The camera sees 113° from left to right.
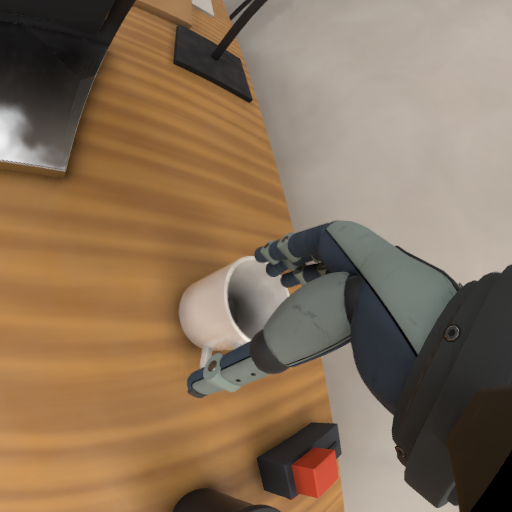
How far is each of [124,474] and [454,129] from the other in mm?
944

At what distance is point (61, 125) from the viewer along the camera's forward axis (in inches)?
8.40

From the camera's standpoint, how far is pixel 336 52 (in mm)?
786

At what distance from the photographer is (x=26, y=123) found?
0.180 meters

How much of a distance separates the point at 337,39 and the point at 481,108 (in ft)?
2.166

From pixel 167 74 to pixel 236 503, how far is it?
64.2cm

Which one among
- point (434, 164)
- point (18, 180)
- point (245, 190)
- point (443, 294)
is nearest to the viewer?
point (443, 294)

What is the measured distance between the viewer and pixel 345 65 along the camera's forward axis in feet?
2.494

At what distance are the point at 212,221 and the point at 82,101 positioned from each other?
0.250m

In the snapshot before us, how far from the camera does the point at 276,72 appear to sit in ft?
3.333

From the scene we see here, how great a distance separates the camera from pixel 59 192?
0.213 m

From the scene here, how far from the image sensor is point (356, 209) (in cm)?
73.6

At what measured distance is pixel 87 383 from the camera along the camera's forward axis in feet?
0.592

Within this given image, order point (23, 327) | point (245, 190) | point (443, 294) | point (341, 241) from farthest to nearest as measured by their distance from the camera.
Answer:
point (245, 190) > point (23, 327) > point (341, 241) > point (443, 294)

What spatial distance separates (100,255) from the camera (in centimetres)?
23.2

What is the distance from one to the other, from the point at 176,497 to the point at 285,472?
0.130 m

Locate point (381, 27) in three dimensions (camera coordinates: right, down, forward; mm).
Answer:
(480, -874, 636)

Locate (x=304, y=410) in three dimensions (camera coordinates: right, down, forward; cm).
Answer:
(7.7, 24.6, 35.9)

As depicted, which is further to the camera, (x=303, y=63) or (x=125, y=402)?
(x=303, y=63)

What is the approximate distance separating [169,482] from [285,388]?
213 mm

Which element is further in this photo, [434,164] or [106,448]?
[434,164]

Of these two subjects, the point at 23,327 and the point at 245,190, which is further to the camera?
the point at 245,190

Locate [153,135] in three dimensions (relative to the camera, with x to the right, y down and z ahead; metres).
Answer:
(-0.148, -0.174, 0.328)
